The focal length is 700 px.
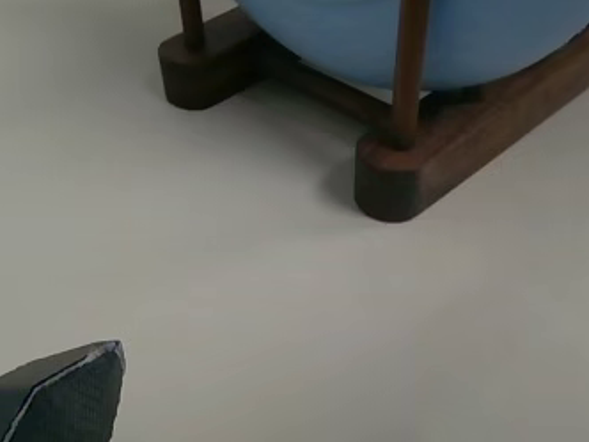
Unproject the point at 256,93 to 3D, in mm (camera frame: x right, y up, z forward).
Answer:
(-14, 48, 272)

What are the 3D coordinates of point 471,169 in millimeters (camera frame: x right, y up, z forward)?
(57, 16, 228)

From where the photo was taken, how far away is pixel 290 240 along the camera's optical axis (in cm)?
21.2

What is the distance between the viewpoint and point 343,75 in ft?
0.753

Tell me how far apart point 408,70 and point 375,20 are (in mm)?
19

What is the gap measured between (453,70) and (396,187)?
0.036 metres

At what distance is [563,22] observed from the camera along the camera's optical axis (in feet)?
0.626

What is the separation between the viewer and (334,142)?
0.250 m

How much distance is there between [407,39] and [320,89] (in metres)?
0.061

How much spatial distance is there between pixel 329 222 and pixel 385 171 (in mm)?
26

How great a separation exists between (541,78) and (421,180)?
66 millimetres

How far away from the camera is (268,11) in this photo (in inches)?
8.92

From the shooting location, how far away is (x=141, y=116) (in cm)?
26.5

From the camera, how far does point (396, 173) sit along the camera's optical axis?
0.204 m

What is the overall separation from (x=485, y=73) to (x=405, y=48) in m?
0.031

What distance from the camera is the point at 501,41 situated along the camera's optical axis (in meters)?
0.193

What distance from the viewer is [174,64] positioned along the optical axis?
254 millimetres

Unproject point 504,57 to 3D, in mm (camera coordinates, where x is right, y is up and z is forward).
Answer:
(59, 45, 200)
